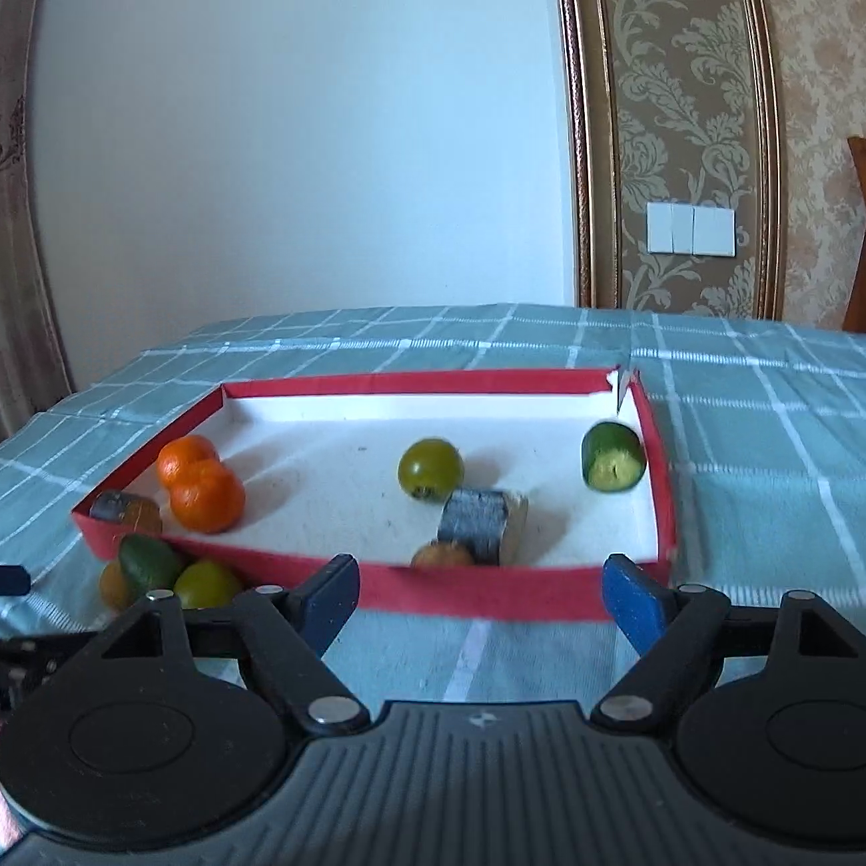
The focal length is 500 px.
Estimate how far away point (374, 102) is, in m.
0.736
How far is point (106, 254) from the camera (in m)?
0.829
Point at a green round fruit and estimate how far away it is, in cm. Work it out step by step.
Position in the image: (432, 467)
Endpoints: (407, 493), (453, 447)
Span in pixels = sqrt((453 - 407)^2 + (493 - 447)^2) = 65 px
Actual span: about 3.4 cm
Depth = focal length * actual span / span in pixels = 500 * 3.4 / 65 = 26.2 cm
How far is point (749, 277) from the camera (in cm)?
80.3
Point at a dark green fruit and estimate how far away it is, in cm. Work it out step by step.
Position in the image: (613, 455)
Endpoints: (613, 422), (613, 491)
Span in pixels = 491 - 422 = 69 px
Actual span: about 3.7 cm
Depth = focal length * actual span / span in pixels = 500 * 3.7 / 69 = 26.8 cm
